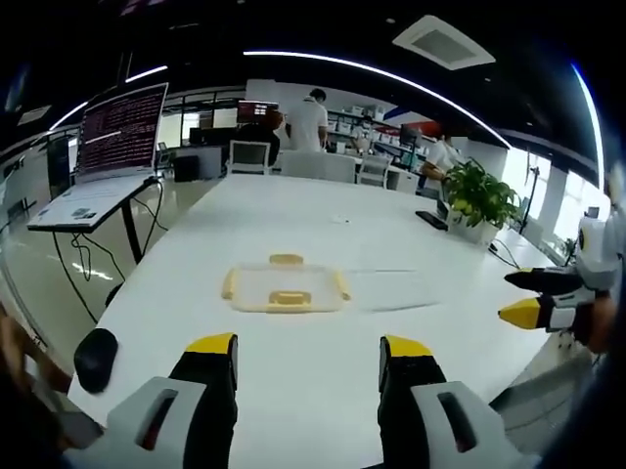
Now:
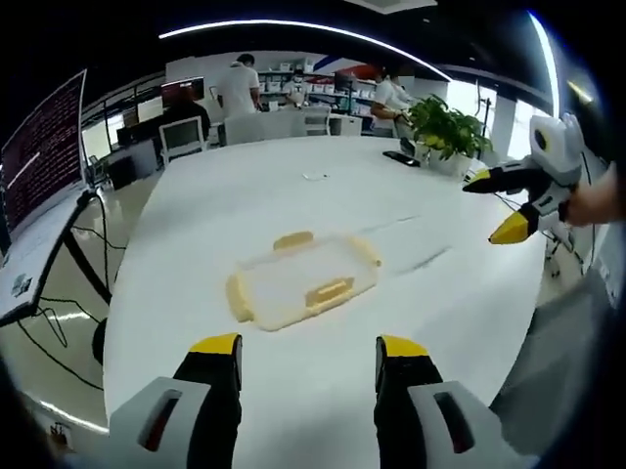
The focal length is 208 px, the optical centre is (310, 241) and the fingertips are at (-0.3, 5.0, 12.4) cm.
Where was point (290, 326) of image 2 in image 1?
[255, 313]
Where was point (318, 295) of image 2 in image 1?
[279, 296]
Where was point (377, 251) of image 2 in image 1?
[348, 286]
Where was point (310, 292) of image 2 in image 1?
[273, 292]
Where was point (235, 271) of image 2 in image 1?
[235, 267]
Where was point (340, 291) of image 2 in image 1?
[299, 301]
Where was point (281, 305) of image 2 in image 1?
[254, 298]
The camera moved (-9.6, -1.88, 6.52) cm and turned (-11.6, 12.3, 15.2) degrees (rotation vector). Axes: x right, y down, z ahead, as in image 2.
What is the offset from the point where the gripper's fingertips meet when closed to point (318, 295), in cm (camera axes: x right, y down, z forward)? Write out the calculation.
In image 1: (279, 296)
Lens distortion: small
With the camera's turn undone = (279, 296) rotated by (11.6, -12.3, -15.2) degrees = (244, 267)
Parallax in x = 244 - 318 = -74 px
Pixels from centre = 244 - 310 = -66 px
Depth = (focal length · move right - pixels from centre · move ahead) / parallax = (208 · (-9.6) - (-66) · 6.52) / (-74) = (-1996.8 - (-430.32)) / (-74) = -1566.48 / (-74) = 21.2 cm
Right of the camera = (x - centre x) · depth / focal length = (318 - 310) · 21.2 / 208 = 0.8 cm
Down from the camera = (y - centre y) · depth / focal length = (295 - 241) · 21.2 / 208 = 5.5 cm
From the fingertips = (right, down, depth) - fingertips = (0.8, 5.5, 21.2) - (-0.3, 5.0, 12.4) = (1.1, 0.5, 8.8) cm
Would the fingertips close on that exact spot? no
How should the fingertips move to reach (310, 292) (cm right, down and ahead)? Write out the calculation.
In image 1: (273, 292)
Lens distortion: small
With the camera's turn undone = (273, 292) rotated by (11.6, -12.3, -15.2) degrees = (237, 265)
Parallax in x = 237 - 310 = -73 px
Pixels from centre = 237 - 310 = -73 px
Depth = (focal length · move right - pixels from centre · move ahead) / parallax = (208 · (-9.6) - (-73) · 6.52) / (-73) = (-1996.8 - (-475.96)) / (-73) = -1520.84 / (-73) = 20.8 cm
Right of the camera = (x - centre x) · depth / focal length = (310 - 310) · 20.8 / 208 = 0.0 cm
Down from the camera = (y - centre y) · depth / focal length = (292 - 241) · 20.8 / 208 = 5.1 cm
From the fingertips = (right, down, depth) - fingertips = (0.0, 5.1, 20.8) - (-0.3, 5.0, 12.4) = (0.3, 0.1, 8.4) cm
Would the fingertips close on that exact spot? no
